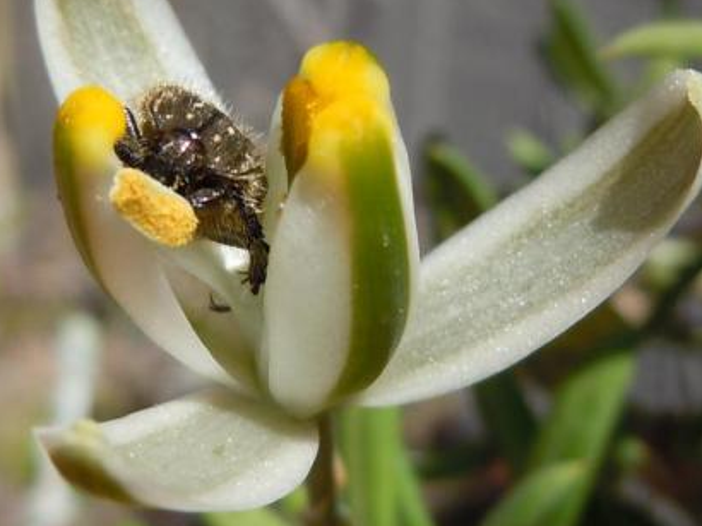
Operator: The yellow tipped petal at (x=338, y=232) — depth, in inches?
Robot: 3.3 in
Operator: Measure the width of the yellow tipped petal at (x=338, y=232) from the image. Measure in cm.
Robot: 0.6 cm
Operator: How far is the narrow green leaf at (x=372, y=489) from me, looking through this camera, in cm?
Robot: 10.6 cm
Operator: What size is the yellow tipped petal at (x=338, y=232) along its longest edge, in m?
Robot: 0.015 m
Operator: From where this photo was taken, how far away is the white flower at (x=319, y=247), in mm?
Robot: 84 mm
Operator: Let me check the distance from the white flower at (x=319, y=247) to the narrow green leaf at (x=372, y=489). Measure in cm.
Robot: 2.5 cm
